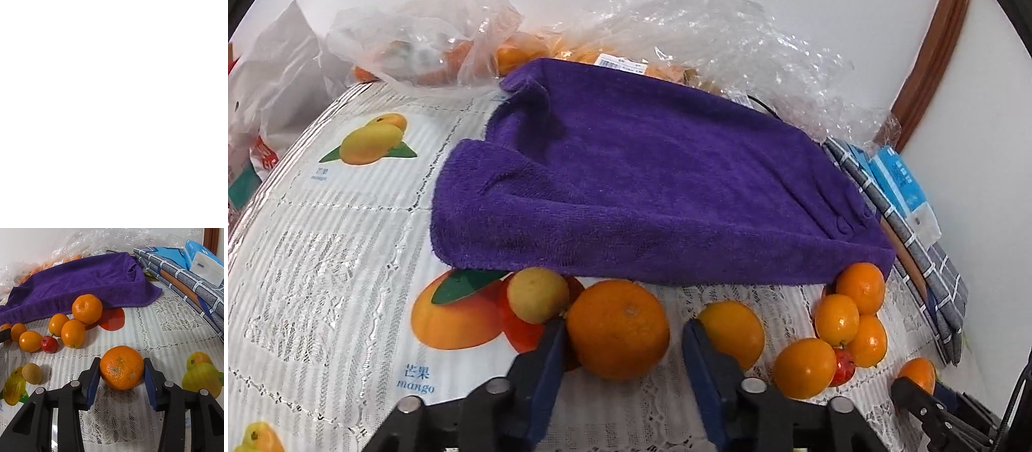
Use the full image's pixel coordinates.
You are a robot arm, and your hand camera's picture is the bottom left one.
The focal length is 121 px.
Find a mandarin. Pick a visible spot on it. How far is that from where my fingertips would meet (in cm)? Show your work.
Where the fingertips would meet: at (123, 363), depth ~ 12.9 cm
Mandarin: at (122, 367), depth ~ 9.4 cm
Forward = object depth - fingertip depth = 9.4 - 12.9 = -3.5 cm
Right of the fingertips ~ -0.1 cm
Down from the fingertips ~ -0.7 cm
Total distance = sqrt(forward**2 + right**2 + down**2) = sqrt((-3.5)**2 + (-0.1)**2 + (-0.7)**2) = 3.6 cm
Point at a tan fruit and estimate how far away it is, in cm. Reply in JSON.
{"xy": [31, 373], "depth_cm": 10.7}
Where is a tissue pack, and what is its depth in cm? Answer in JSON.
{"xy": [205, 262], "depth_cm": 18.1}
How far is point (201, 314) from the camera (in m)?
0.159
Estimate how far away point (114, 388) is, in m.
0.096
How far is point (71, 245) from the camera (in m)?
0.353
